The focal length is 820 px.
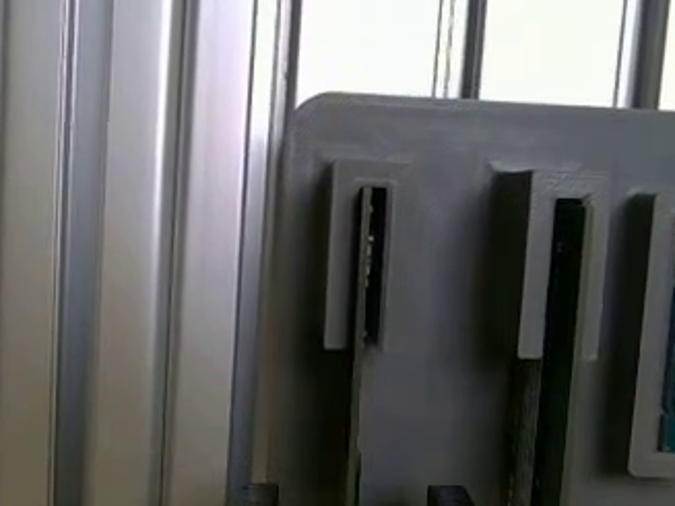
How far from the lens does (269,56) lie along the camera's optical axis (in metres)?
0.179

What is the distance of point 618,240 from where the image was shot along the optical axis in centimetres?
17.4

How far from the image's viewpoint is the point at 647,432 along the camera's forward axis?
16.8 centimetres

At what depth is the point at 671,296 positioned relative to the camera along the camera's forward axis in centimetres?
16.7

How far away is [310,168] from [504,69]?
0.157 feet

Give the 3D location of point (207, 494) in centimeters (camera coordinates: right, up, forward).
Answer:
(-2.9, -5.5, 18.0)

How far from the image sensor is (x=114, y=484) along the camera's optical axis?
0.587ft

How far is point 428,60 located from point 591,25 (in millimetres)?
36

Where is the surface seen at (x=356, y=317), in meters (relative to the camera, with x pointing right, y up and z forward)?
(0.003, -0.012, 0.150)

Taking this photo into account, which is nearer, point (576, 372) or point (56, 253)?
point (576, 372)

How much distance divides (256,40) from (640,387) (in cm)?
10.8

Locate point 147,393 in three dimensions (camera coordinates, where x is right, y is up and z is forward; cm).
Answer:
(-4.3, -3.1, 17.8)

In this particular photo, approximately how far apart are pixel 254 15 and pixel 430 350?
8.1 cm

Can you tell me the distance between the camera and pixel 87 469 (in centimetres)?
17.9

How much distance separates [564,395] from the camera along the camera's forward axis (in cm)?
15.1

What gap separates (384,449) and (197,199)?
0.223 feet

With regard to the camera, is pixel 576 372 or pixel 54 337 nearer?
pixel 576 372

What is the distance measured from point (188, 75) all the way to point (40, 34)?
33 mm

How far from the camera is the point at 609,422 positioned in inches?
6.98

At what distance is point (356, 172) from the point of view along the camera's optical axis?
15.1 cm
